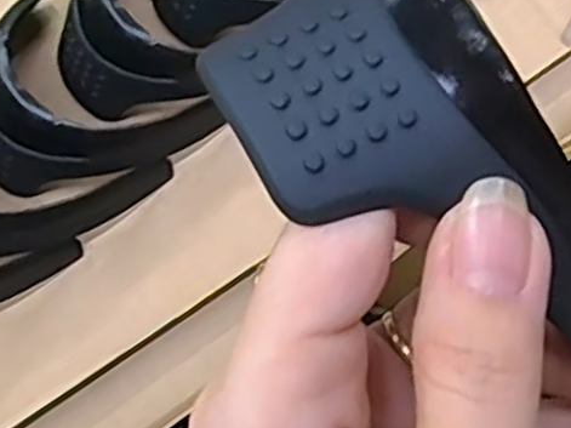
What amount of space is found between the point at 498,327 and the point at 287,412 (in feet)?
0.112

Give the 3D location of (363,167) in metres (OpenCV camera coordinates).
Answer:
(0.012, -0.007, 0.131)

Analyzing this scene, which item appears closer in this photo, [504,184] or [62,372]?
[504,184]

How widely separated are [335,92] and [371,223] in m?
0.022

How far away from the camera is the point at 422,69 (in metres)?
0.135

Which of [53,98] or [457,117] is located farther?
[53,98]

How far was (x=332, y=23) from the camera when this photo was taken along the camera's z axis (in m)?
0.139

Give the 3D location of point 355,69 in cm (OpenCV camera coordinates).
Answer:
(1.1, -2.3, 13.4)

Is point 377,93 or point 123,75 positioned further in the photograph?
point 123,75

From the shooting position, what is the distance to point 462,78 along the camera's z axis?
6.00 inches

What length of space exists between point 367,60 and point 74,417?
0.222 m

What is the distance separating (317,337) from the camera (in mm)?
131

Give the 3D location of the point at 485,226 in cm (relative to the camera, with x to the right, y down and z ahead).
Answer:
(3.2, 0.2, 13.0)

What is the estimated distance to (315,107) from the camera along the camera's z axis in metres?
0.132

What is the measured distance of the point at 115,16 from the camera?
27.9 cm

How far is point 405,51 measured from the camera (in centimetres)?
13.6

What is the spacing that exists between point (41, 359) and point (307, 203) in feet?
0.669

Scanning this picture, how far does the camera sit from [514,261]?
13.0 centimetres

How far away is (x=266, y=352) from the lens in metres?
0.131
